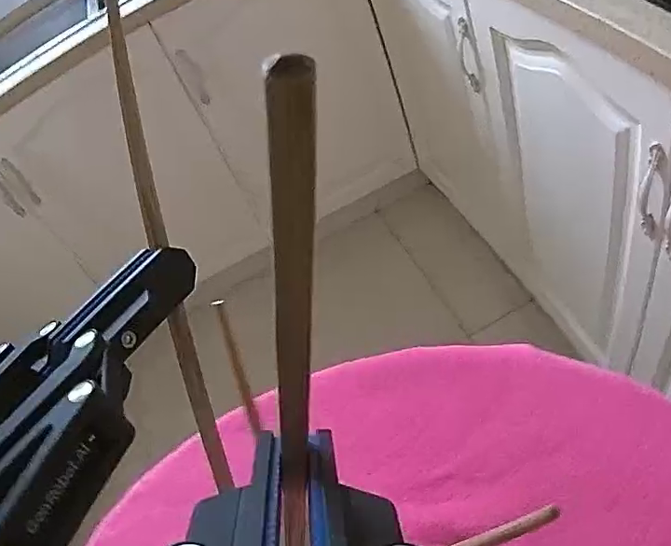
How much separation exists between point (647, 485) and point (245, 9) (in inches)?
40.47

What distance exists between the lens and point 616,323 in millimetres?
835

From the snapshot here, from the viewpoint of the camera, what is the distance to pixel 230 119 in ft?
3.835

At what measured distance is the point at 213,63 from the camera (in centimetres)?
107.1

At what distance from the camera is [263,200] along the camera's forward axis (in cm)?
134.3

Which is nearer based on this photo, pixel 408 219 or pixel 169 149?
pixel 169 149

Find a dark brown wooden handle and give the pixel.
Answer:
(290, 250)

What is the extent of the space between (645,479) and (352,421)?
0.209 metres

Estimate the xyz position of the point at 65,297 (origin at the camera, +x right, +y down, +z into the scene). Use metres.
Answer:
(-0.647, 0.053, 1.277)

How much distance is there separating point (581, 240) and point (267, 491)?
843mm

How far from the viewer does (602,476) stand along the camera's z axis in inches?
12.62

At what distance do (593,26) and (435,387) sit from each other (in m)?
0.407

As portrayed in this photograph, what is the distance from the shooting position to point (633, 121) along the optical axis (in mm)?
555

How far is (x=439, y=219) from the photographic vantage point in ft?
4.719

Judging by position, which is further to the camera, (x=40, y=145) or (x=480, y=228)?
(x=480, y=228)

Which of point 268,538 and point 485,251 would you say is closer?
point 268,538

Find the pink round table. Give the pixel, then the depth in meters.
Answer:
(615, 503), 0.307 meters

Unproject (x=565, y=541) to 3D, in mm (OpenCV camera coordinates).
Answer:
(142, 160, 302)

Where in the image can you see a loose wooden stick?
(494,533)

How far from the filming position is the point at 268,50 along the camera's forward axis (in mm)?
1101
